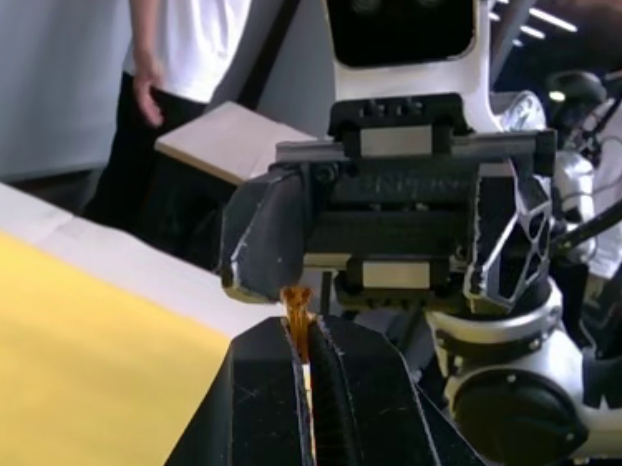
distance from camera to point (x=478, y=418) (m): 0.336
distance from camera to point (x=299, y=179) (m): 0.190
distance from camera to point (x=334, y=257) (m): 0.194
